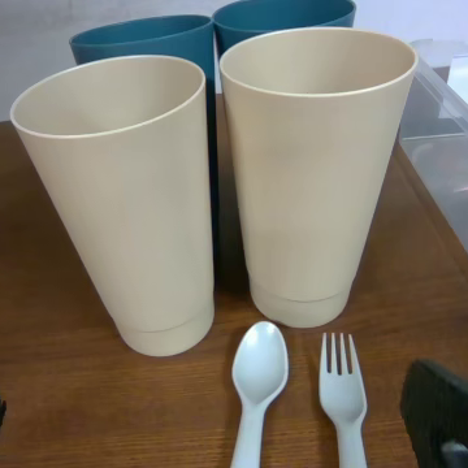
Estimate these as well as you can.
Prompt: how far left-right is the white plastic spoon at (260, 363) relative to the hand
(in centimeters) Count right as positive.
Response: 3.4

Prompt: distance from fingertips to the white plastic fork at (341, 381) (centimeters)?
Response: 17.8

Prompt: How far does the white plastic spoon at (260, 363) lie from the point of view of this shot (centimeters)?
Response: 25.7

